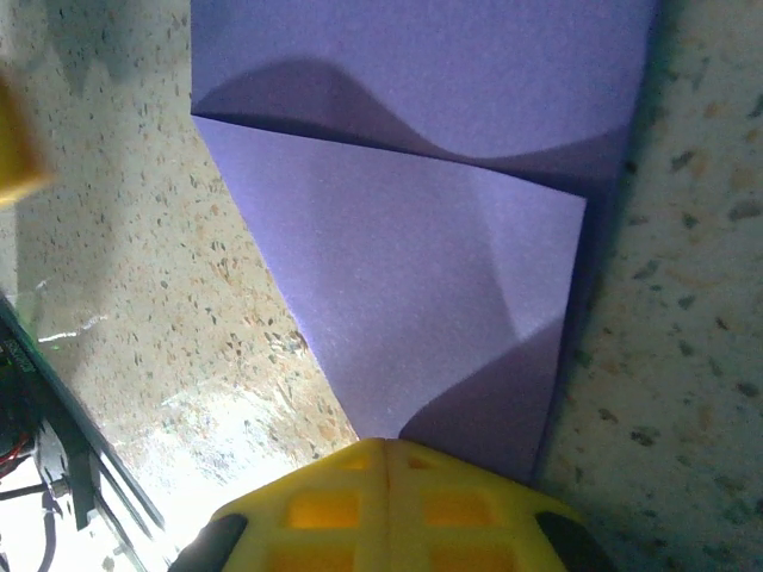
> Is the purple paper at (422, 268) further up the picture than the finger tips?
Yes
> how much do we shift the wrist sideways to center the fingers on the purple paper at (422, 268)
Right by 0.2 in
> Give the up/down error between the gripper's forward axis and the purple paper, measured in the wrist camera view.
Up by 1.6 in
